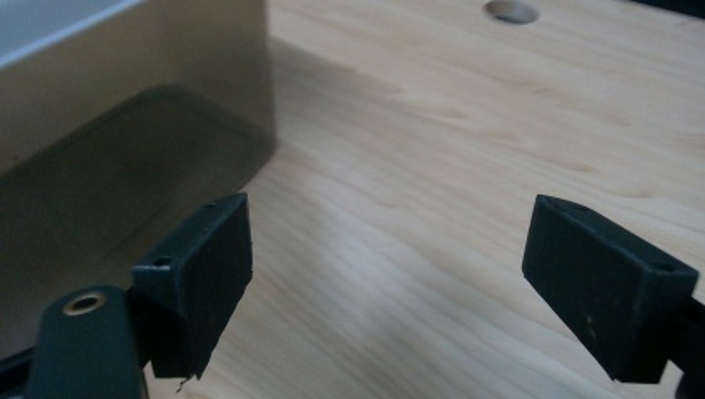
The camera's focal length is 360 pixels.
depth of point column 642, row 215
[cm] 20.2 centimetres
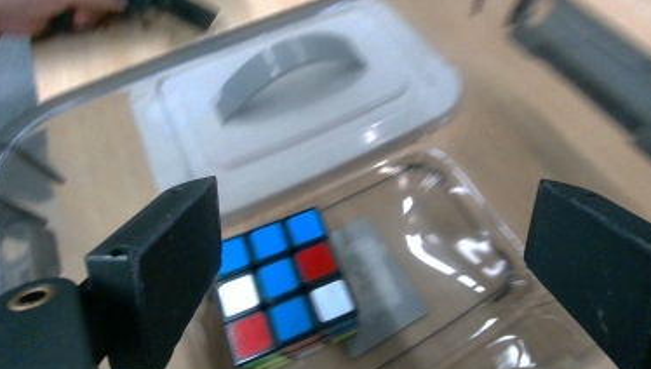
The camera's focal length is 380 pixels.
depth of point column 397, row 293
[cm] 22.4 centimetres
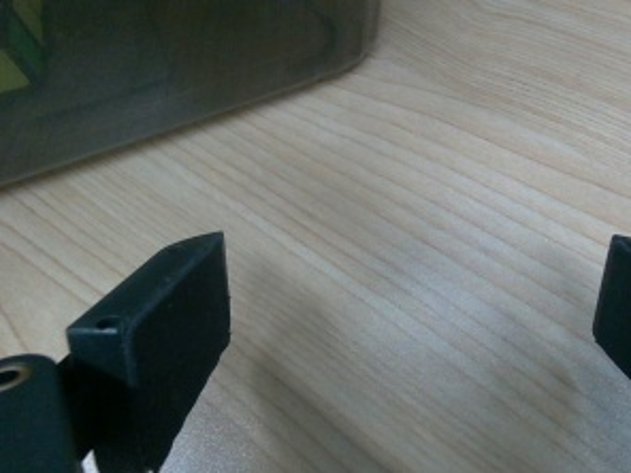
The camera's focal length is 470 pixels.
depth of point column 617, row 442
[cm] 9.3 centimetres
